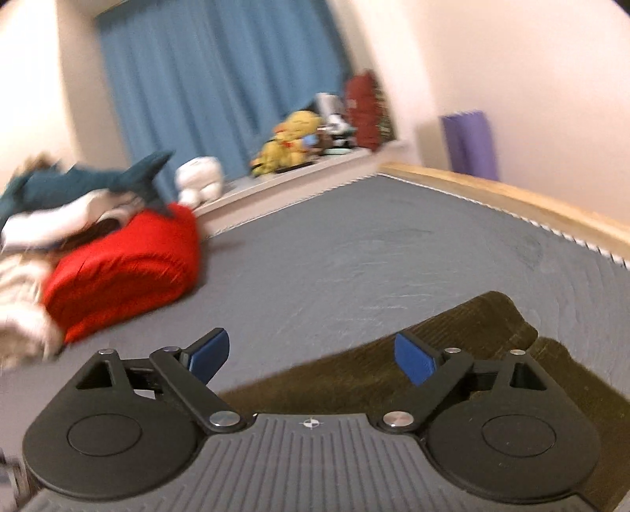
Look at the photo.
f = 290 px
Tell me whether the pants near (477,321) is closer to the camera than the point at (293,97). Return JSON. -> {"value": true}
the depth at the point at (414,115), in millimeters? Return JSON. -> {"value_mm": 1241}
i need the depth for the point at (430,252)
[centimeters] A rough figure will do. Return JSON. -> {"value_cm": 60}
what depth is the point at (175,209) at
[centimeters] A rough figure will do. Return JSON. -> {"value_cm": 103}
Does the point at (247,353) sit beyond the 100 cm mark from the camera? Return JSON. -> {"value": false}
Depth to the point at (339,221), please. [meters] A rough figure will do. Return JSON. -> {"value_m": 0.94}
